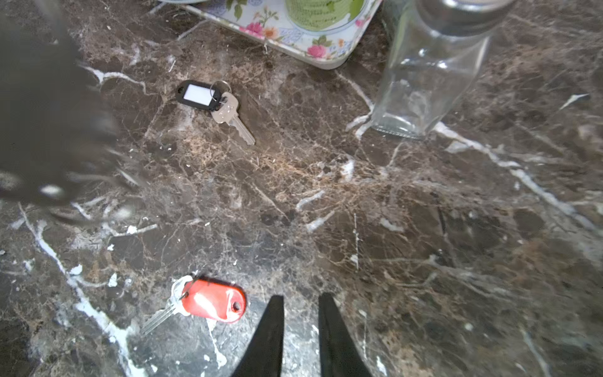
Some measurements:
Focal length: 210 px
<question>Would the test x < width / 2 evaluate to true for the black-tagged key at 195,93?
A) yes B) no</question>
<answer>A</answer>
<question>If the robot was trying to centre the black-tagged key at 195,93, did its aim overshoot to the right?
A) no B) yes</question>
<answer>B</answer>
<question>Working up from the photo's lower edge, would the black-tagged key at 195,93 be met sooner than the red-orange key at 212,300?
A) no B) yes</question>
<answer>A</answer>
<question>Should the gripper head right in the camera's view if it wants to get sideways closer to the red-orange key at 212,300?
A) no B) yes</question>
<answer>A</answer>
